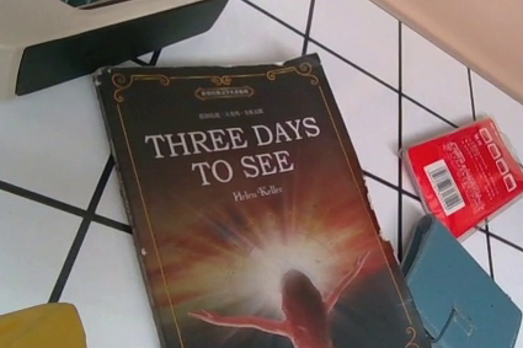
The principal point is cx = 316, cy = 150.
Taking the point where the gripper's fingers meet when closed as the origin, give the x, y, z location of the dark book in millimeters along the camera axes, x right, y down, z forward.
[-33, 18, 170]
To reach the stapler, what x, y, z offset in millimeters should be added to the fingertip position? Axes are the camera's: x right, y down, z forward.
[-115, -93, 132]
State the position of the red packet relative to the fingertips of the gripper as x, y, z values in millimeters, with the camera axes being x right, y down, z forward.
[122, -13, 316]
Report the 3D vector pointing from the gripper's fingertips to the blue wallet. Axes: x right, y down, z forward. Units: millimeters.
[96, 68, 234]
